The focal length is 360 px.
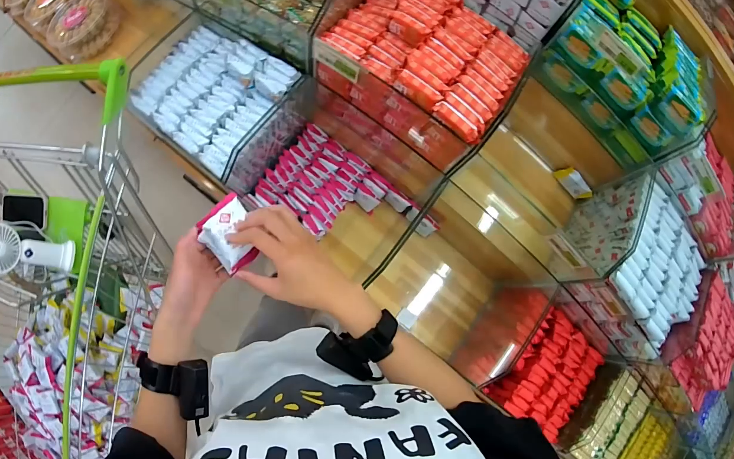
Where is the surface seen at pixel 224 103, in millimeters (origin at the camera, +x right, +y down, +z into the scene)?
(-250, -231, 594)

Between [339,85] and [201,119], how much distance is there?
0.255m

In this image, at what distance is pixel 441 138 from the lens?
1.728 feet

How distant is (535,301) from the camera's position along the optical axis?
0.649 m

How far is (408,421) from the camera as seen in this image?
10.26 inches

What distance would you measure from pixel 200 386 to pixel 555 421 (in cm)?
69.8

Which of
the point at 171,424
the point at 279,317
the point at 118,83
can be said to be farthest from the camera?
the point at 279,317

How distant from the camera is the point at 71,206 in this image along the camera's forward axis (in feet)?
1.749

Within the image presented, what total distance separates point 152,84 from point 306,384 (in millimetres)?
623

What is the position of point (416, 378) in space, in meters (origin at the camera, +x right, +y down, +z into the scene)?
(0.060, 0.164, 0.378)

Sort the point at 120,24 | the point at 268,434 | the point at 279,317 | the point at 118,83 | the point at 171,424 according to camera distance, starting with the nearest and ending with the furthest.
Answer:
1. the point at 268,434
2. the point at 171,424
3. the point at 118,83
4. the point at 279,317
5. the point at 120,24

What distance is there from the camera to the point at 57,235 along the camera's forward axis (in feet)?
1.712

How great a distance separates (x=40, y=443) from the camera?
2.004ft

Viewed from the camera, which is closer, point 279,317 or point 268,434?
point 268,434

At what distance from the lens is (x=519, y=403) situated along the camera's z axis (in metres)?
0.620

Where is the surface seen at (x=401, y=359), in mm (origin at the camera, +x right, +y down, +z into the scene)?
(42, 142, 383)

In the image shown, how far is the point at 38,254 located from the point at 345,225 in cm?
63.0

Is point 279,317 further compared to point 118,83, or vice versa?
point 279,317

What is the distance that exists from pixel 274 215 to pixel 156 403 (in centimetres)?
25.3

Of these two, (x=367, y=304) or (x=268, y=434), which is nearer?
(x=268, y=434)

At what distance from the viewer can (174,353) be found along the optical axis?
0.343 m

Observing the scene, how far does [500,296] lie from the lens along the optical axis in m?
0.782

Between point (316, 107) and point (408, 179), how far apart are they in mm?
237
